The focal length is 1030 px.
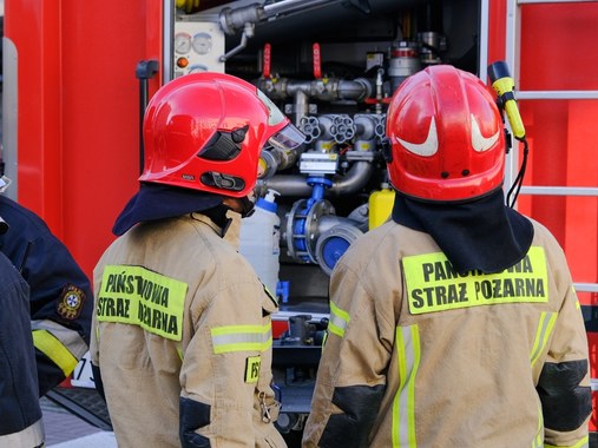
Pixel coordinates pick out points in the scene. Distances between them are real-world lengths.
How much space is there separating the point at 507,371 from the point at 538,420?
14 centimetres

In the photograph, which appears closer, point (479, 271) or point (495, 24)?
point (479, 271)

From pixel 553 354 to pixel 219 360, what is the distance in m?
0.76

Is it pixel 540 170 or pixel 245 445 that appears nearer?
pixel 245 445

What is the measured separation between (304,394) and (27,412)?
5.94 ft

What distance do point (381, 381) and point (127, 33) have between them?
2.50 meters

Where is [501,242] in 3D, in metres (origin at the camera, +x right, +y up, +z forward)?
(0.43, -0.04, 2.21)

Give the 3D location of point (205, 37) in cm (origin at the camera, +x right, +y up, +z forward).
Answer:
(-39, 78, 433)

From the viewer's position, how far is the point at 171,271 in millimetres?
2246

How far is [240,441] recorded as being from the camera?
210 cm

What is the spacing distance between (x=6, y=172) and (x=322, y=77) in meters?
1.56

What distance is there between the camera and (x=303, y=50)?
17.3ft

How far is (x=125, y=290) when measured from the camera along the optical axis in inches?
91.9

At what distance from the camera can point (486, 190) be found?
2.27 m

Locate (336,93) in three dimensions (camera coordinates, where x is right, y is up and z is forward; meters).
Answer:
(0.18, 0.61, 4.85)

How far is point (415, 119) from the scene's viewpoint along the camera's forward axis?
2305 millimetres

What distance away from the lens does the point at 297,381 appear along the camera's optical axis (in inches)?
156

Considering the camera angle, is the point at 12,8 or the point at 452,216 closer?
the point at 452,216

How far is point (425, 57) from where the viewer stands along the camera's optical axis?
482cm

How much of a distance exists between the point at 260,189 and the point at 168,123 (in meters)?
2.22

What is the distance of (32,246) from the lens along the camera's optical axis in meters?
3.12
